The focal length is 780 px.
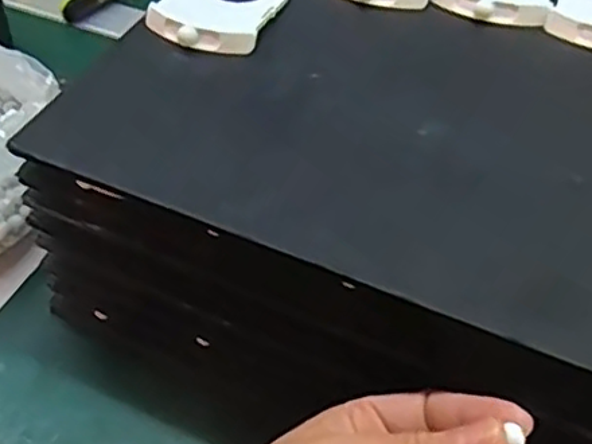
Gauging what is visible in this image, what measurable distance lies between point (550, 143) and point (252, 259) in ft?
0.439

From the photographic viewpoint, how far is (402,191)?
32.1 centimetres

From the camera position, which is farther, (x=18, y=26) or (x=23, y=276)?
(x=18, y=26)

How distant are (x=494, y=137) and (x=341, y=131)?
64 millimetres

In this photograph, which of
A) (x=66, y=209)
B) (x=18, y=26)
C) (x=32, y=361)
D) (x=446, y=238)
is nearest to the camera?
(x=446, y=238)

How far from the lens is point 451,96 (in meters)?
0.366

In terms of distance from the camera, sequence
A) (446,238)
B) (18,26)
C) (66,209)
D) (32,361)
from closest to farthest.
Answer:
1. (446,238)
2. (66,209)
3. (32,361)
4. (18,26)

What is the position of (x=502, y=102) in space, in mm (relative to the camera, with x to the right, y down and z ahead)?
(90, -52, 362)

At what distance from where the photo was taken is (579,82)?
0.378m

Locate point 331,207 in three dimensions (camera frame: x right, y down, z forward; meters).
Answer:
(0.013, -0.005, 0.313)

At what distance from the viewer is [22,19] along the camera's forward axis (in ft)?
1.920

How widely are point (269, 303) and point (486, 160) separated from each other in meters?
0.107

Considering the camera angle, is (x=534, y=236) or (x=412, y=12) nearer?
(x=534, y=236)

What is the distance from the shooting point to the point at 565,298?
0.292m

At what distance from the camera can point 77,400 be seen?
37.9cm

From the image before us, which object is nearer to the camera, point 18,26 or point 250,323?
point 250,323

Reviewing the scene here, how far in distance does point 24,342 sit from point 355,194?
0.199 m

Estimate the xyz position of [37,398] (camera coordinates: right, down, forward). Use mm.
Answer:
(-130, 89, 377)

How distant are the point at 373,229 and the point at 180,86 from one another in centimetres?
11.8

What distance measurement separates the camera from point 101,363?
15.41 inches

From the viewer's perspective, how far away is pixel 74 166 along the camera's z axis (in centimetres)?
32.3

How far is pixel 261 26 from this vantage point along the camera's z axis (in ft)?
1.290

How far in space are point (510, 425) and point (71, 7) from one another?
47.0cm
